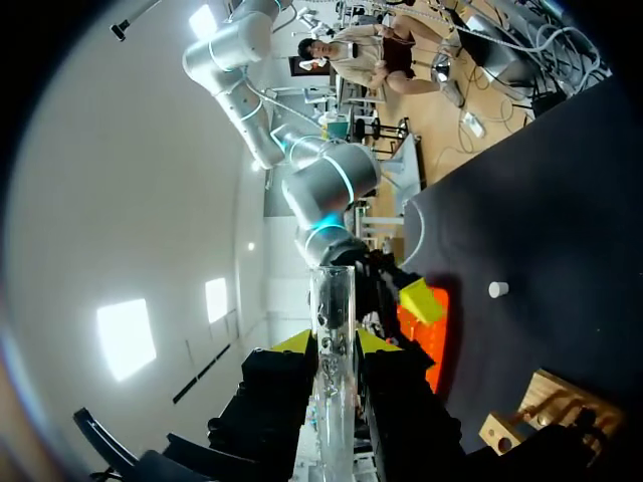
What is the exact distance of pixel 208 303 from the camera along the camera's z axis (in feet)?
8.399

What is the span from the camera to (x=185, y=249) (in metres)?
2.132

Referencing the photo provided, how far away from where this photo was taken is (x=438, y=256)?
435 mm

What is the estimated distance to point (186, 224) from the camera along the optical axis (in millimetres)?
2139

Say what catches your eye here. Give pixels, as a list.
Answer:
- single test tube (333, 296)

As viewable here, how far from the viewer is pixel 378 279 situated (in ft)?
0.797

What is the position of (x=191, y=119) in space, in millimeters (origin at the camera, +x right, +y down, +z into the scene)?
(-1771, -1656, 1859)

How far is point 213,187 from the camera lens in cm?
277.4

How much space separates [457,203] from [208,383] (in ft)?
10.764

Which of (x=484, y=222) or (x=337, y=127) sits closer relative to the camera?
(x=484, y=222)

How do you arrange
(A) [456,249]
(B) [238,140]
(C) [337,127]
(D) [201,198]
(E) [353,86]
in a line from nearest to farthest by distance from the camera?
(A) [456,249]
(C) [337,127]
(D) [201,198]
(B) [238,140]
(E) [353,86]

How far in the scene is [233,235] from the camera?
11.994 feet

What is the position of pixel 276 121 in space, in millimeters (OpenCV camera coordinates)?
(-1621, -3815, 5239)

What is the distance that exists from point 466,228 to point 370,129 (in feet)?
10.278

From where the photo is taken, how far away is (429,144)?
174.0 cm

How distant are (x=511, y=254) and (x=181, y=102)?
9.742ft

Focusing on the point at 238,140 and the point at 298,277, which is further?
the point at 298,277

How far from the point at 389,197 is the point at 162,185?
3090mm
